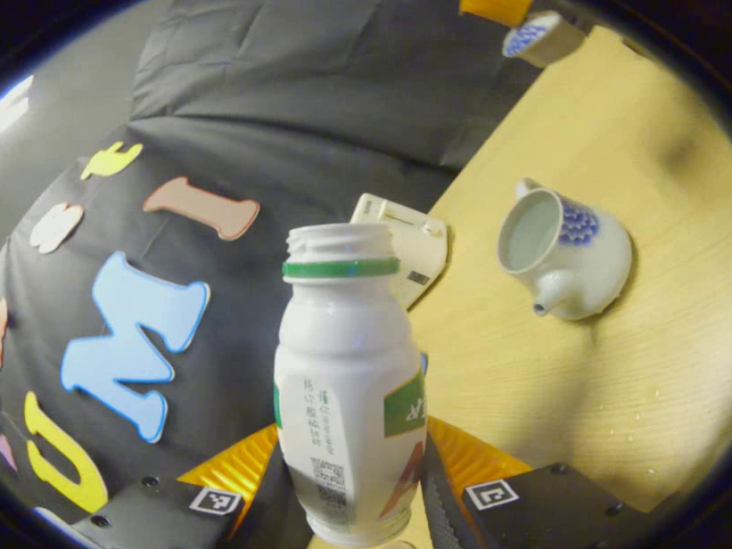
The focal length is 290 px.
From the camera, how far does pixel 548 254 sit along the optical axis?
0.148 m

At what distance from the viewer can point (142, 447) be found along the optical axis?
28.8 centimetres

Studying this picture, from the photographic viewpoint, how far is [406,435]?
0.270 feet

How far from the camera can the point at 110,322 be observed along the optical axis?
14.58 inches

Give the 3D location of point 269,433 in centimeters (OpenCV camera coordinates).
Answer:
(-4.5, 8.6, 10.9)

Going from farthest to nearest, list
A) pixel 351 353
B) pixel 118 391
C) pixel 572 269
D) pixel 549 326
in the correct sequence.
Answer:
pixel 118 391, pixel 549 326, pixel 572 269, pixel 351 353

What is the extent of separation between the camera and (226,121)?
644 millimetres

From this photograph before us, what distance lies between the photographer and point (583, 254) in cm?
13.9

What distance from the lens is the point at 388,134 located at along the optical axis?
61.4cm

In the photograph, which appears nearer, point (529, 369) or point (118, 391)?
point (529, 369)

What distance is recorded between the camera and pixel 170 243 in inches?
19.64

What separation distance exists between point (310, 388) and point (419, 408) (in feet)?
0.131

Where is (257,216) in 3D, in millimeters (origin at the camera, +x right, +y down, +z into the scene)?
(-246, -156, 600)

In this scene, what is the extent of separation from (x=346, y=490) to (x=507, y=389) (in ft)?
0.635

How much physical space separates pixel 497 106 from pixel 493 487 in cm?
74.1

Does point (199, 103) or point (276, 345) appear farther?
point (199, 103)

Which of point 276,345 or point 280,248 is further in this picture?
point 280,248

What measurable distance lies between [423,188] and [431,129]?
18.1 cm

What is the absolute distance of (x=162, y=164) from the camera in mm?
609

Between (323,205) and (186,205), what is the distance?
1.113 feet

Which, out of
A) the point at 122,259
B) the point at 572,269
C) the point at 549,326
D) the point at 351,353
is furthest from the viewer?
the point at 122,259

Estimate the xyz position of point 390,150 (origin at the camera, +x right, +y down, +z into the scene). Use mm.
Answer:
(68, -357, 648)
